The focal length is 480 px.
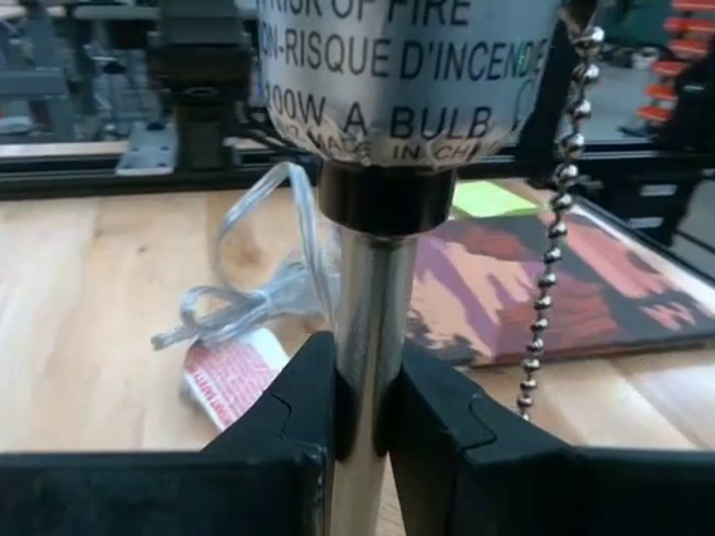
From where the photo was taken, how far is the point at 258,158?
1.609 feet

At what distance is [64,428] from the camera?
21.0cm

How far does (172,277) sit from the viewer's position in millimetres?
323

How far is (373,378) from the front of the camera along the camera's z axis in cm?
8.2

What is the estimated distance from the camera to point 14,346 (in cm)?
25.1

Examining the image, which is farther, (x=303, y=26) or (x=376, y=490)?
(x=376, y=490)

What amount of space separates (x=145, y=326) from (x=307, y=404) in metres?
0.241

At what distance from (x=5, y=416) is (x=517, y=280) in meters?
0.303

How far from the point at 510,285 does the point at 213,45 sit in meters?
0.333

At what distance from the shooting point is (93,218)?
1.266ft

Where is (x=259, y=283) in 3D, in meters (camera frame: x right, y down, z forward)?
(-0.067, 0.011, 0.324)

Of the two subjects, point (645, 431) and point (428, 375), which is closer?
point (428, 375)

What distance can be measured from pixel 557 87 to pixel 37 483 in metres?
0.566

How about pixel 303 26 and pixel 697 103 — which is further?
pixel 697 103

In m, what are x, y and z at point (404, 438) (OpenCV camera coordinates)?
(0.008, 0.029, 0.082)

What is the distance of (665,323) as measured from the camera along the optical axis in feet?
0.992

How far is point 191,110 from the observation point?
44.7cm

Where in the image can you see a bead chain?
(556, 253)
